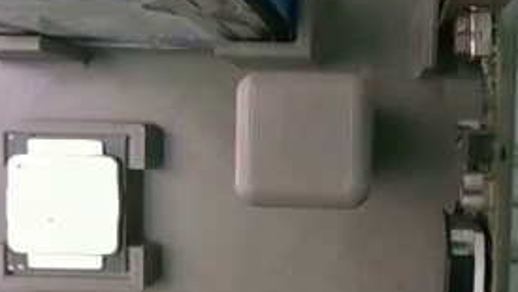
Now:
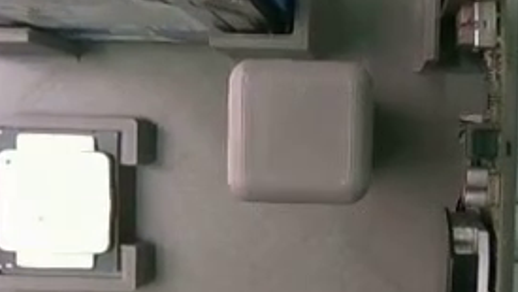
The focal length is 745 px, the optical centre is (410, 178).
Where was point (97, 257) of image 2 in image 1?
[105, 258]
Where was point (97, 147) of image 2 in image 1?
[105, 152]
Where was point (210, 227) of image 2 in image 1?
[214, 228]
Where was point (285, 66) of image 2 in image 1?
[290, 78]
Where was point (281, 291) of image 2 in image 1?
[284, 291]
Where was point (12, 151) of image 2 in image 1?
[23, 156]
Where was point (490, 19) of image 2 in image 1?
[486, 30]
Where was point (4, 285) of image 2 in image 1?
[16, 285]
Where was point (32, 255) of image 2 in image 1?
[43, 256]
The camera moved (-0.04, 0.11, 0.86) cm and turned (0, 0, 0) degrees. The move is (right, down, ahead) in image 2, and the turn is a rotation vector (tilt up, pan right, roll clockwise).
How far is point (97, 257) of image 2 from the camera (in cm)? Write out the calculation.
Same point in image 1: (105, 258)
Lens distortion: small
With the camera's turn undone = (105, 258) rotated by (0, 0, 0) degrees = (105, 258)
Parallax in x = 105 - 97 = 8 px, too small to triangulate
Depth by eye ~ 27.5 cm
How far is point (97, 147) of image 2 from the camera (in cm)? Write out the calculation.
Same point in image 1: (105, 152)
Lens distortion: small
With the camera's turn undone = (105, 152) rotated by (0, 0, 0) degrees = (105, 152)
Parallax in x = 105 - 97 = 8 px, too small to triangulate
Depth by eye ~ 27.4 cm
